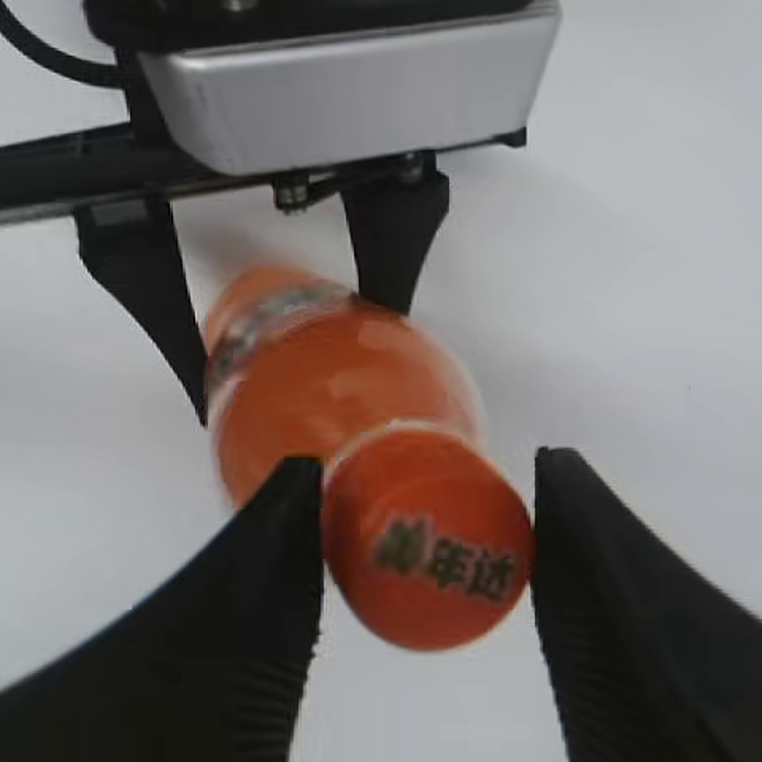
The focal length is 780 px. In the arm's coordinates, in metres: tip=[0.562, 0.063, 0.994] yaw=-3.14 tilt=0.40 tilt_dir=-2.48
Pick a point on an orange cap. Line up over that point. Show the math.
Orange cap: at (427, 531)
Going straight down, the gripper lands at: (432, 515)
Error right in the image ≈ -0.004 m
Error up in the image ≈ 0.002 m
Image right, in the arm's axes = (cos(yaw), sin(yaw)) = (cos(-3.14), sin(-3.14)) = (-1.000, -0.002)
Image up, in the arm's axes = (-sin(yaw), cos(yaw)) = (0.002, -1.000)
Move = error right * image right + error up * image up = -0.004 * (-1.000, -0.002) + 0.002 * (0.002, -1.000) = (0.004, -0.002) m
Goal = tip + move = (0.562, 0.063) + (0.004, -0.002) = (0.566, 0.061) m
Length of the move = sqrt(0.004^2 + (-0.002)^2) = 0.004 m
Lined up before the move (within 0.02 m)? 0.004 < 0.02, so yes
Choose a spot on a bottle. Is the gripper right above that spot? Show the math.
Bottle: at (321, 373)
Going straight down, the gripper lands at: (432, 515)
Error right in the image ≈ -0.007 m
Error up in the image ≈ 0.013 m
Image right, in the arm's axes = (cos(yaw), sin(yaw)) = (cos(-3.14), sin(-3.14)) = (-1.000, -0.002)
Image up, in the arm's axes = (-sin(yaw), cos(yaw)) = (0.002, -1.000)
Move = error right * image right + error up * image up = -0.007 * (-1.000, -0.002) + 0.013 * (0.002, -1.000) = (0.007, -0.013) m
Goal = tip + move = (0.562, 0.063) + (0.007, -0.013) = (0.569, 0.050) m
Length of the move = sqrt(0.007^2 + (-0.013)^2) = 0.015 m
Lined up (within 0.02 m)? 0.015 < 0.02, so yes
